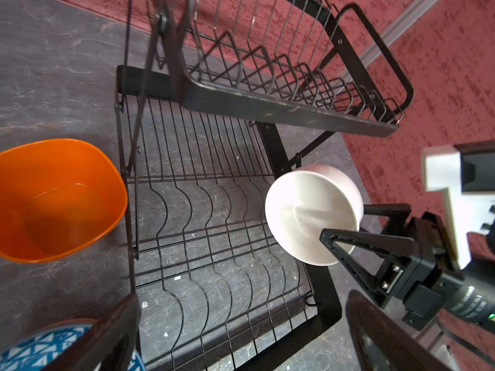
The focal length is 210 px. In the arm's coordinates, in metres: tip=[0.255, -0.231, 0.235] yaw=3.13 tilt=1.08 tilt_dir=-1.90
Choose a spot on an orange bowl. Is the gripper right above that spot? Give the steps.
Orange bowl: at (46, 196)
Going straight down, the gripper lands at: (154, 308)
Offset right in the picture ≈ -0.148 m
Offset up in the picture ≈ 0.110 m
Picture right, in the arm's axes = (cos(yaw), sin(yaw)) = (cos(3.13), sin(3.13)) = (-1.000, 0.012)
Picture up, in the arm's axes = (-sin(yaw), cos(yaw)) = (-0.012, -1.000)
Move = offset right * picture right + offset up * picture up = -0.148 * (-1.000, 0.012) + 0.110 * (-0.012, -1.000) = (0.147, -0.112) m
Goal = tip + move = (0.255, -0.231) + (0.147, -0.112) = (0.402, -0.343) m
Distance to move = sqrt(0.147^2 + (-0.112)^2) = 0.185 m
Lined up (within 0.02 m)? 0.185 >= 0.02, so no
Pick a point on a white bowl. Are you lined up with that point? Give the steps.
White bowl: at (314, 200)
Going straight down, the gripper lands at: (154, 308)
Offset right in the picture ≈ 0.135 m
Offset up in the picture ≈ 0.107 m
Picture right, in the arm's axes = (cos(yaw), sin(yaw)) = (cos(3.13), sin(3.13)) = (-1.000, 0.012)
Picture up, in the arm's axes = (-sin(yaw), cos(yaw)) = (-0.012, -1.000)
Move = offset right * picture right + offset up * picture up = 0.135 * (-1.000, 0.012) + 0.107 * (-0.012, -1.000) = (-0.136, -0.105) m
Goal = tip + move = (0.255, -0.231) + (-0.136, -0.105) = (0.119, -0.336) m
Distance to move = sqrt((-0.136)^2 + (-0.105)^2) = 0.172 m
Lined up (within 0.02 m)? 0.172 >= 0.02, so no
